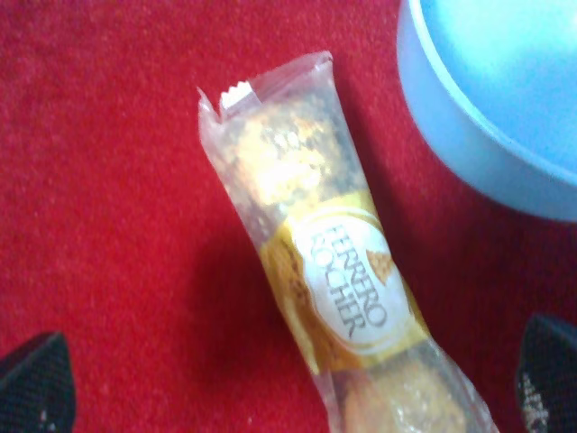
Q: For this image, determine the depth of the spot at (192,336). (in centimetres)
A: 17.0
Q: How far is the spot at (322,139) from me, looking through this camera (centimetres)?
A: 15.0
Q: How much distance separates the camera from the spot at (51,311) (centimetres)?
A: 17.3
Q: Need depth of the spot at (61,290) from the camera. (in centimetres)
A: 17.4
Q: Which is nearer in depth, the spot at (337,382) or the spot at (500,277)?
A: spot at (337,382)
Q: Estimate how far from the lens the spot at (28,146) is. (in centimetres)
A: 18.5
